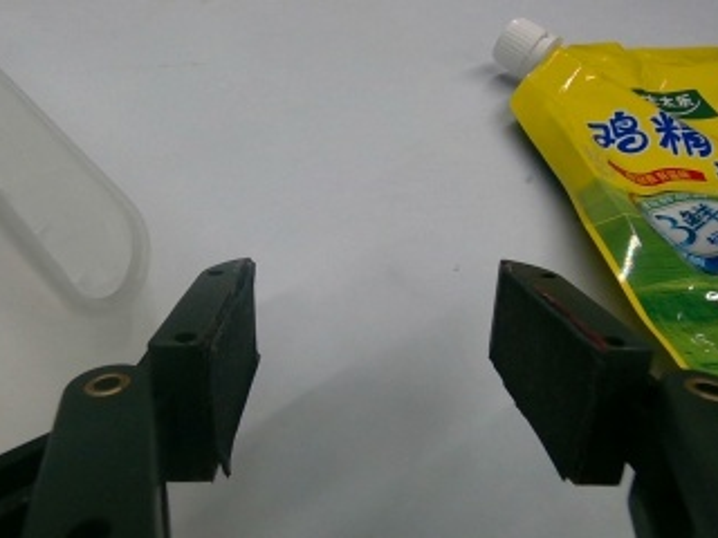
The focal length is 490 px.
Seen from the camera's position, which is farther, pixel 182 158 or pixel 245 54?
pixel 245 54

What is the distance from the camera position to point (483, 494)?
0.356 ft

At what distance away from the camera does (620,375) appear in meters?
0.068

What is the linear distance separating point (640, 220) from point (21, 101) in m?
0.229

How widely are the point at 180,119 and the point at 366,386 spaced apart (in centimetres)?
13.2

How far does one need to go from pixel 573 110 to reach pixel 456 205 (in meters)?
0.066

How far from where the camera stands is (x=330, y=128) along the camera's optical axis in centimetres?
19.1

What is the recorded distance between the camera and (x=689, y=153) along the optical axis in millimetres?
185

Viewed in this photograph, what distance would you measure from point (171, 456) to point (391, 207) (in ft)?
0.374

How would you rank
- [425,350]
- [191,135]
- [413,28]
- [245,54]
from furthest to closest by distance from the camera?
[413,28] → [245,54] → [191,135] → [425,350]

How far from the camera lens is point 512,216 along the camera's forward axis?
0.167 m

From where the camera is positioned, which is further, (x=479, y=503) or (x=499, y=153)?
(x=499, y=153)

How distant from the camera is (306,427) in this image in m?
0.114

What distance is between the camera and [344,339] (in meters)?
0.131

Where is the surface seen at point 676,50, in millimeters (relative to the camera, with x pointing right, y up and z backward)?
(147, 102, -235)

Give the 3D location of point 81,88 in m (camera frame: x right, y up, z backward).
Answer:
(-0.117, 0.076, -0.197)

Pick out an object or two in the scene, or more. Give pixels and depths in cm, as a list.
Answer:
- tub (21, 191): 15.7 cm
- pouch (705, 202): 15.6 cm

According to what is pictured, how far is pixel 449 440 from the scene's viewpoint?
0.116 m
